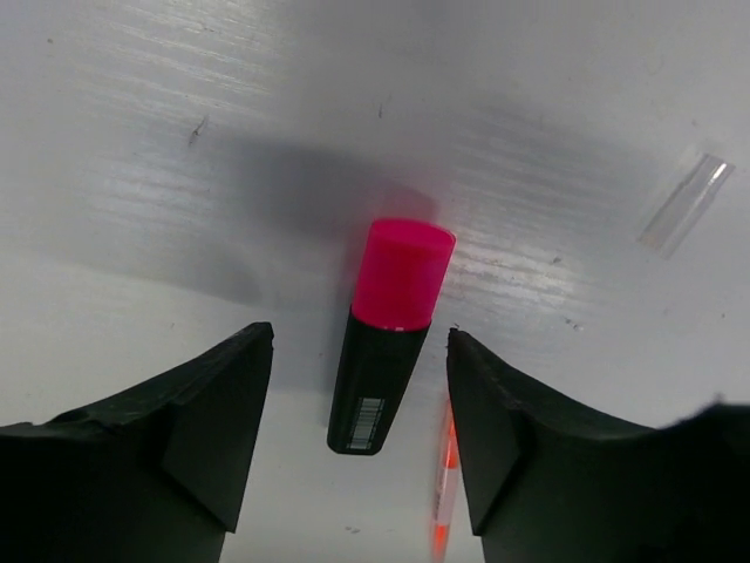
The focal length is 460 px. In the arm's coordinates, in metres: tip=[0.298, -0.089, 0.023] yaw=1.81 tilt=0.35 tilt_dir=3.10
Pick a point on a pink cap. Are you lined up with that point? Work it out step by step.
Pink cap: pixel (407, 252)
Where the gripper would land: (355, 333)
Offset right in the image ≈ 0.014 m
Offset up in the image ≈ 0.029 m
Image right, in the arm's axes = (cos(yaw), sin(yaw)) = (cos(1.81), sin(1.81)) = (-0.237, 0.972)
Image up, in the arm's axes = (-sin(yaw), cos(yaw)) = (-0.972, -0.237)
Move = offset right × image right + offset up × image up = 0.014 × (-0.237, 0.972) + 0.029 × (-0.972, -0.237) = (-0.032, 0.007) m
New position = tip + move = (0.298, -0.089) + (-0.032, 0.007) = (0.266, -0.082) m
Distance to move = √((-0.032)² + 0.007²) = 0.033 m
Lined up (within 0.02 m)? 0.033 ≥ 0.02, so no
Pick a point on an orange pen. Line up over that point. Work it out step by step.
Orange pen: pixel (447, 487)
Where the gripper would land: (355, 333)
Offset right in the image ≈ 0.043 m
Offset up in the image ≈ -0.109 m
Image right, in the arm's axes = (cos(yaw), sin(yaw)) = (cos(1.81), sin(1.81)) = (-0.237, 0.972)
Image up, in the arm's axes = (-sin(yaw), cos(yaw)) = (-0.972, -0.237)
Move = offset right × image right + offset up × image up = 0.043 × (-0.237, 0.972) + (-0.109) × (-0.972, -0.237) = (0.096, 0.068) m
New position = tip + move = (0.298, -0.089) + (0.096, 0.068) = (0.394, -0.021) m
Distance to move = √(0.096² + 0.068²) = 0.118 m
Lined up already (within 0.02 m)? 0.118 ≥ 0.02, so no
